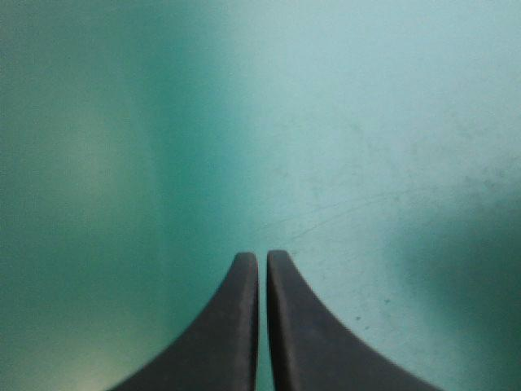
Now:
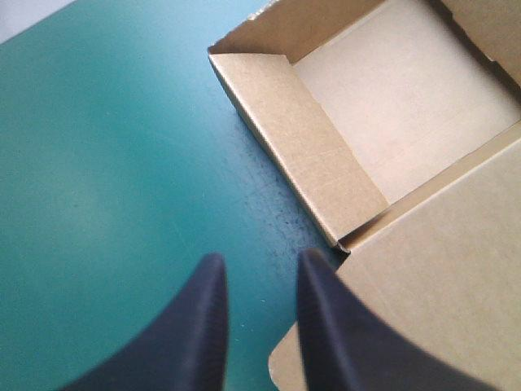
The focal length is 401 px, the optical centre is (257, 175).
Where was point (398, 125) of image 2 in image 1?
out of view
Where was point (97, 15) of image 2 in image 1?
out of view
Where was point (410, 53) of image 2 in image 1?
out of view
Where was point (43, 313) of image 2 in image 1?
[155, 232]
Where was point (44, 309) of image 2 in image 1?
[158, 228]
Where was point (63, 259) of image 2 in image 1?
[192, 187]
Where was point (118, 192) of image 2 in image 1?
[267, 145]
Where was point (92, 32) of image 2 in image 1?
out of view
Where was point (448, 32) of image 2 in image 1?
out of view
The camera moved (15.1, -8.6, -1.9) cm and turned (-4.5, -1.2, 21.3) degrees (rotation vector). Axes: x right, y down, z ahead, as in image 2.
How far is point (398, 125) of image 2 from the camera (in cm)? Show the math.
Match in image 1: out of view, so can't triangulate
Estimated depth ≈ 39.9 cm
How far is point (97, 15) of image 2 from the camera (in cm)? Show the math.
Match in image 1: out of view, so can't triangulate
Estimated depth ≈ 49.3 cm
